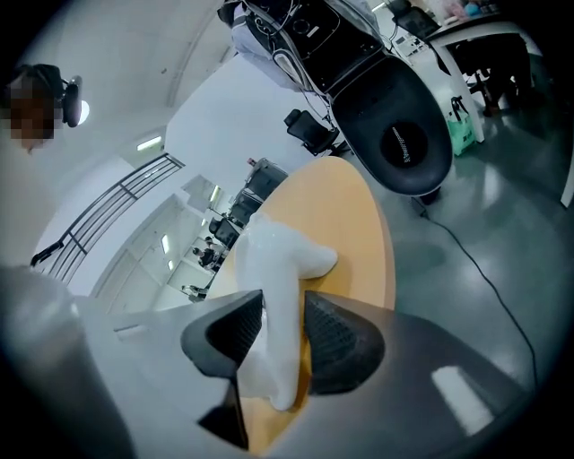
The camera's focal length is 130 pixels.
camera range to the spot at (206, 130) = 2.0 m
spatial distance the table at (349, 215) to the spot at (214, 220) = 2.1 m
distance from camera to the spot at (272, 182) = 2.0 m
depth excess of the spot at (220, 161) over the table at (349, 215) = 2.3 m
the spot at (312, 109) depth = 1.6 m
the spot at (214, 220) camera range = 1.9 m
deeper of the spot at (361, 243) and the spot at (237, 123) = the spot at (237, 123)
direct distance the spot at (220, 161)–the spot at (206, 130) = 0.7 m
